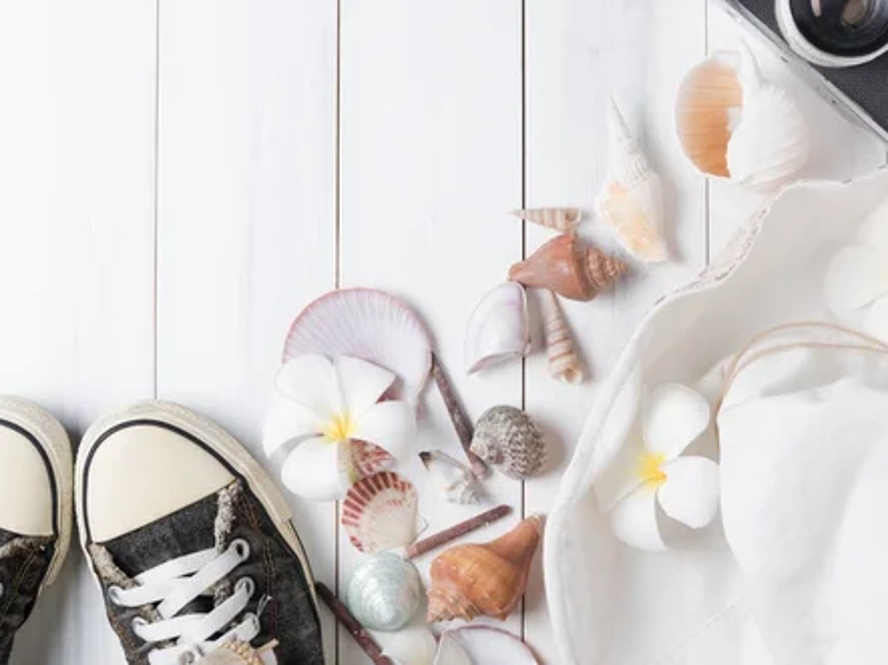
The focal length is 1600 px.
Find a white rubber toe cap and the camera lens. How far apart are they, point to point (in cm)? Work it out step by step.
White rubber toe cap: at (145, 479), depth: about 74.3 cm
Camera lens: at (844, 1), depth: about 68.3 cm
Gap across the image: about 37.5 cm
Depth gap = 74.3 - 68.3 = 6.0 cm
Distance = sqrt(gap across the image^2 + depth gap^2) = sqrt(37.5^2 + 6.0^2) = 38.0 cm
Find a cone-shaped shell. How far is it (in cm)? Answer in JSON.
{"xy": [483, 575], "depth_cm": 71.1}
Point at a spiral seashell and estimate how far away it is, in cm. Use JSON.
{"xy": [740, 123], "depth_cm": 71.1}
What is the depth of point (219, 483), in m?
0.748
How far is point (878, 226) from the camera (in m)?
0.687
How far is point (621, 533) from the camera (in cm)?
68.5
